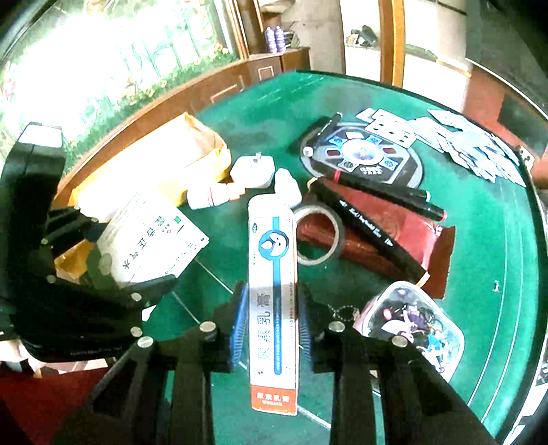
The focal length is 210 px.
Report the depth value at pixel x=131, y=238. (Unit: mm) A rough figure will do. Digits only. 135
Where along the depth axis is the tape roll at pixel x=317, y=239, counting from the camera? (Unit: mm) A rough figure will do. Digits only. 194
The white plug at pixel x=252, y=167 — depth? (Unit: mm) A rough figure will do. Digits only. 252
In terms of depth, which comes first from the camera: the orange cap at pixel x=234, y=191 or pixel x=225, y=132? orange cap at pixel x=234, y=191
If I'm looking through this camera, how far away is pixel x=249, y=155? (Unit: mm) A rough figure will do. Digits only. 314
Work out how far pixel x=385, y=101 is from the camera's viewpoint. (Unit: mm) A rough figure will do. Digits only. 386
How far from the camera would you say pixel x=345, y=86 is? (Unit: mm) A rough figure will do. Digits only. 460
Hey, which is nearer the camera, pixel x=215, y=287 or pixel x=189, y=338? pixel x=189, y=338
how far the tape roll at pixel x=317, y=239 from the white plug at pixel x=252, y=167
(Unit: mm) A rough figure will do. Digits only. 124
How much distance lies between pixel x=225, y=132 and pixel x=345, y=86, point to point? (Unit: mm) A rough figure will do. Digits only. 371
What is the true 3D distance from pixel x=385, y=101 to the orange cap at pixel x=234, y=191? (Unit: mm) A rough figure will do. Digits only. 440
